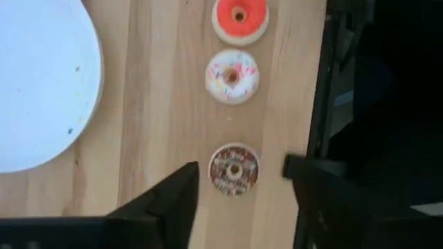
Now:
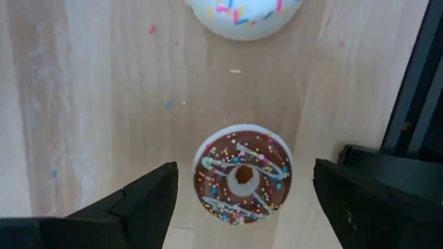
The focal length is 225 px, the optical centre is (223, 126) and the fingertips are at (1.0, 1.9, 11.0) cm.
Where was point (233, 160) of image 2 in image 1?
[228, 159]
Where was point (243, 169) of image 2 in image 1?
[234, 167]
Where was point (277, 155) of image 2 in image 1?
[250, 156]
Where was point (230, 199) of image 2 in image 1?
[228, 180]
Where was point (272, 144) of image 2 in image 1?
[247, 151]
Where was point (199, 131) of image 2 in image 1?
[212, 148]
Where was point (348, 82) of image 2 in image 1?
[284, 122]
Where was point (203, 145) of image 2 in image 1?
[214, 154]
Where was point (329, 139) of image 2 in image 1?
[279, 151]
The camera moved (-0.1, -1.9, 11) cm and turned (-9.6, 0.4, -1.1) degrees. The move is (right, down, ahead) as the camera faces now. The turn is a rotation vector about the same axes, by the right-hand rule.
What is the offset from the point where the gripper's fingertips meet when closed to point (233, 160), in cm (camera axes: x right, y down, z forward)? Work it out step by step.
Same point in image 1: (228, 159)
Lens distortion: small
Corrected for the turn = (228, 159) rotated by (9.6, -0.4, 1.1) degrees = (226, 121)
Disparity in y = 121 - 160 = -39 px
Pixels from centre = 121 - 126 = -5 px
Depth = (focal length * move down - pixels from centre * move ahead) / disparity = (225 * (-1.9) - (-5) * 11) / (-39) = (-427.5 - (-55)) / (-39) = -372.5 / (-39) = 9.6 cm
Right of the camera = (x - centre x) * depth / focal length = (233 - 223) * 9.6 / 225 = 0.4 cm
Down from the camera = (y - centre y) * depth / focal length = (160 - 126) * 9.6 / 225 = 1.5 cm
Offset = (right, down, depth) - fingertips = (0.4, 1.5, 9.6) - (1.0, 1.9, 11.0) = (-0.6, -0.4, -1.4) cm
If I closed now, would that point be between the fingertips? yes
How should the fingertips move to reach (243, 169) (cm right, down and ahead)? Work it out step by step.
Same point in image 1: (234, 167)
Lens distortion: small
Corrected for the turn = (234, 167) rotated by (9.6, -0.4, 1.1) degrees = (232, 129)
Disparity in y = 129 - 169 = -40 px
Pixels from centre = 129 - 126 = 3 px
Depth = (focal length * move down - pixels from centre * move ahead) / disparity = (225 * (-1.9) - 3 * 11) / (-40) = (-427.5 - 33) / (-40) = -460.5 / (-40) = 11.5 cm
Right of the camera = (x - centre x) * depth / focal length = (243 - 223) * 11.5 / 225 = 1.0 cm
Down from the camera = (y - centre y) * depth / focal length = (169 - 126) * 11.5 / 225 = 2.2 cm
Offset = (right, down, depth) - fingertips = (1.0, 2.2, 11.5) - (1.0, 1.9, 11.0) = (0.0, 0.3, 0.5) cm
If I closed now, would that point be between the fingertips? yes
